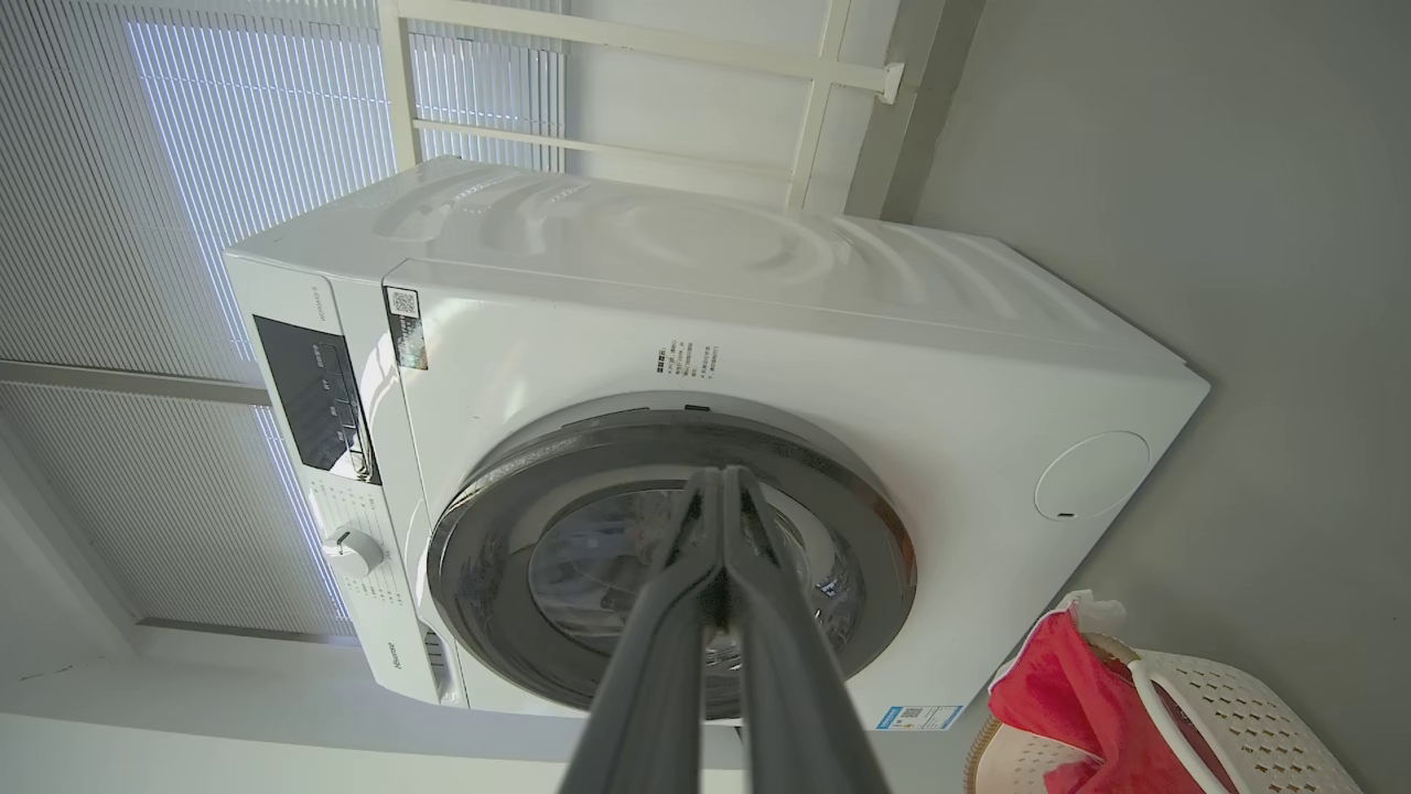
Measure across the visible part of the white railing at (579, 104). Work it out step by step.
Real span ≈ 80.4 cm
Opposite edges: (391, 104), (827, 104)
Apparent span = 827 - 391 = 436 px
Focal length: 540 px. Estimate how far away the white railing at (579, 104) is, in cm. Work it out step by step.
Depth = focal length × real span / apparent span = 540 × 80.4 / 436 = 99.6 cm
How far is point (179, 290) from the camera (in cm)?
120.4
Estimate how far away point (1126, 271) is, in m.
0.54
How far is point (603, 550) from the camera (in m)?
0.52
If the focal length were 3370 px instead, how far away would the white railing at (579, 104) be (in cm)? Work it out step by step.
Depth = focal length × real span / apparent span = 3370 × 80.4 / 436 = 621.4 cm
